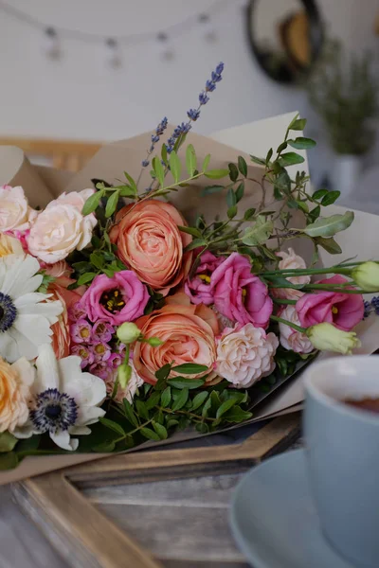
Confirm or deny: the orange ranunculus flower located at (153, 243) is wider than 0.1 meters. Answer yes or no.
no

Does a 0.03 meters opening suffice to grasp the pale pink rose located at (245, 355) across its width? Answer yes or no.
no

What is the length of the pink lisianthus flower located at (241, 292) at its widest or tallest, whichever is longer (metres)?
Around 0.062 meters, longest side.

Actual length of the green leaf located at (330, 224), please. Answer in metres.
Best guess, 0.043 meters.

